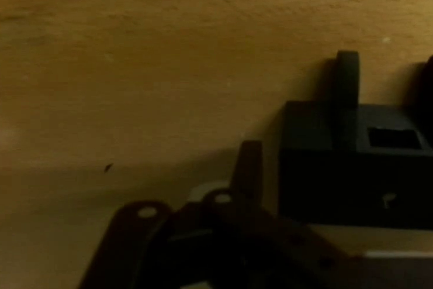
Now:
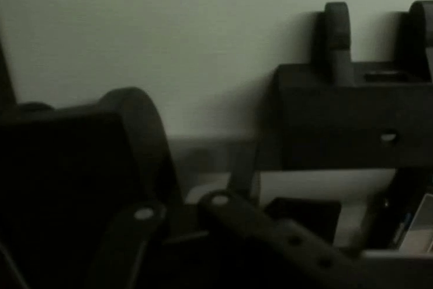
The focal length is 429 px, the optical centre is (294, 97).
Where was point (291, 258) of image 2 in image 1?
on the gripper
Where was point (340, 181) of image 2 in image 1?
out of view
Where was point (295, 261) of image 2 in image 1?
on the gripper
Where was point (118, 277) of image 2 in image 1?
on the gripper
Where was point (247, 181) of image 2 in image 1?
on the gripper
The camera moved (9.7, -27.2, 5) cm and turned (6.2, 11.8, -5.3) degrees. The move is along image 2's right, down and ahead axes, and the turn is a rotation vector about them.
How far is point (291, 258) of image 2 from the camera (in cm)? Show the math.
Match in image 1: it moves with the camera, so can't triangulate
Estimated depth: about 8.5 cm
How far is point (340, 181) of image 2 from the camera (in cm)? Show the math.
Match in image 1: out of view, so can't triangulate
Estimated depth: about 19.9 cm
